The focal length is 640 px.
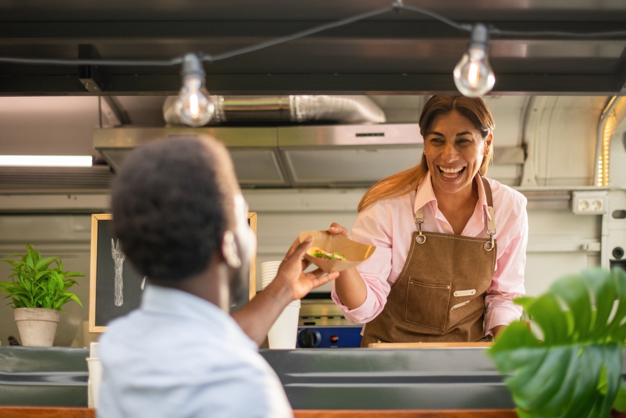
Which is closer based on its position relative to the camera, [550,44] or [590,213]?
[550,44]

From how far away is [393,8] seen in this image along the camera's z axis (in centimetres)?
141

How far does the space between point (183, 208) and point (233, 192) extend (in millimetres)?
87

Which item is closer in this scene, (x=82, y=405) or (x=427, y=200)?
(x=82, y=405)

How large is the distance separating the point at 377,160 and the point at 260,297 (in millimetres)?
2703

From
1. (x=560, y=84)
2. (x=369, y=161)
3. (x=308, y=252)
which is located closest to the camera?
(x=308, y=252)

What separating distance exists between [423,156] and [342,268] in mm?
758

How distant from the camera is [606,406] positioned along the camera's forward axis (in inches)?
48.8

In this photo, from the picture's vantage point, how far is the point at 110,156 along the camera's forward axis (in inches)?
153

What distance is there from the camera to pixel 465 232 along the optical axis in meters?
2.21

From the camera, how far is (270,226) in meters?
4.39

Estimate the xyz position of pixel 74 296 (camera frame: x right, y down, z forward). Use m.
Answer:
(-0.83, 0.30, 2.23)

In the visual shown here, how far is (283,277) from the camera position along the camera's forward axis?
1.37 metres

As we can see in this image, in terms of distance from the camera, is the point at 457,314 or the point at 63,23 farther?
the point at 457,314

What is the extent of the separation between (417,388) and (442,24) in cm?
96

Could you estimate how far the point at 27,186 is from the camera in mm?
4352

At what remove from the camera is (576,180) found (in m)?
4.39

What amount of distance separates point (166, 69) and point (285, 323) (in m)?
0.84

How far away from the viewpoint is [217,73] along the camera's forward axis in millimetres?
1948

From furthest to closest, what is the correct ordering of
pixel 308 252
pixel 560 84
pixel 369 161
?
pixel 369 161 → pixel 560 84 → pixel 308 252

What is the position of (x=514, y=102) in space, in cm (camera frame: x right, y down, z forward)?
(137, -72, 432)

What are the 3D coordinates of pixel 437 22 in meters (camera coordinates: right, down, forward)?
(0.34, -0.50, 1.72)

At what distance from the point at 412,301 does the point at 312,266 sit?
2.37 meters
